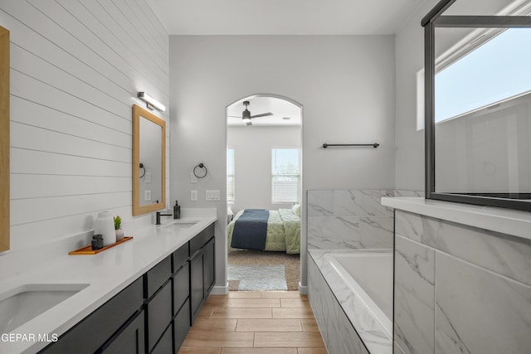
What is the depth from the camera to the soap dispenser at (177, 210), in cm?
300.0
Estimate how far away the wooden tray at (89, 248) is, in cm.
160.2
